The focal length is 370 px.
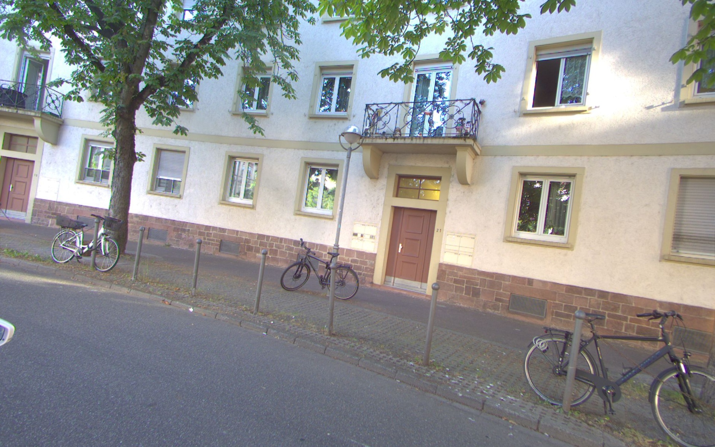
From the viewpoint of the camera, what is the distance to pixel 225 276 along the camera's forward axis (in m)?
9.08

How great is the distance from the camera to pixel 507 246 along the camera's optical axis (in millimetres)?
8928

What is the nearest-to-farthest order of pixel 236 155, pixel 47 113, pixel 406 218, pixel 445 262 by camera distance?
pixel 445 262 → pixel 406 218 → pixel 236 155 → pixel 47 113

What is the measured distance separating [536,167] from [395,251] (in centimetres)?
418

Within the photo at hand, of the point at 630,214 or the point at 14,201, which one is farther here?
the point at 14,201

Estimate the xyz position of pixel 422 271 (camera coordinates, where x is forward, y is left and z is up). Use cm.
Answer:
(1018, -176, -102)

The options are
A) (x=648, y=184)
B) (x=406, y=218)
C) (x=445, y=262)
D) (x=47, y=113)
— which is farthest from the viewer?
(x=47, y=113)

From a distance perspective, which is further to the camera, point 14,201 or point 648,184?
point 14,201

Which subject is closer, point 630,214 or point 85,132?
point 630,214

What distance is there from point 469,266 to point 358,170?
13.8ft

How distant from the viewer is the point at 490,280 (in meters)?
8.99

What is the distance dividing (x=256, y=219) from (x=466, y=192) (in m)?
6.81

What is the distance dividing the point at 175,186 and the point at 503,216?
1123cm

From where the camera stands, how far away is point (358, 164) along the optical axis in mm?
11011

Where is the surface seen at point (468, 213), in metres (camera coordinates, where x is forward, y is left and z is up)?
(9.46, -2.81, 0.50)

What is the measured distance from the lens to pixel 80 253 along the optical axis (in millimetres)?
7720

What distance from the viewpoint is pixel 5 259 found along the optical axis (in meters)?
7.60

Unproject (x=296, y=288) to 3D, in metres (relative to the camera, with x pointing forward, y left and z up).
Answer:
(8.29, 1.41, -1.18)

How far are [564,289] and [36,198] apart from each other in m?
18.0

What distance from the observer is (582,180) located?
8.18 meters

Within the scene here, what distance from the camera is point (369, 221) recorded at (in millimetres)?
10759

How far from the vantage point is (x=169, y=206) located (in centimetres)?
1318

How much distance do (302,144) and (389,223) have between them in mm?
3841
